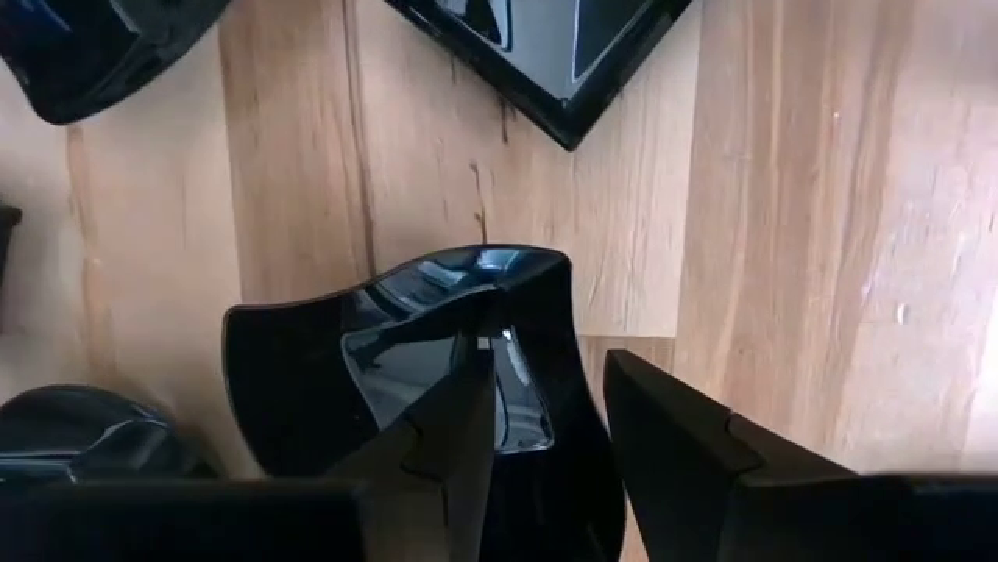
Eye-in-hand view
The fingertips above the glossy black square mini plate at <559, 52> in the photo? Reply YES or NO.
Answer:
NO.
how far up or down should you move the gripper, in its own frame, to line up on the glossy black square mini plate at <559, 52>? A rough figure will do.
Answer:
Go 7 cm up.
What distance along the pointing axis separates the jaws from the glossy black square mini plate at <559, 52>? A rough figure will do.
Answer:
Still 4 cm.
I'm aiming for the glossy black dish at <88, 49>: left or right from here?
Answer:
That's left.
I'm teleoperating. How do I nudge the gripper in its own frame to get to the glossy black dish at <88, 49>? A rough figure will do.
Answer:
You'd move 11 cm left, 7 cm up and 3 cm forward.
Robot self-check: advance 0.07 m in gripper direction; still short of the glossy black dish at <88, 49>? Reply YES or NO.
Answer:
NO
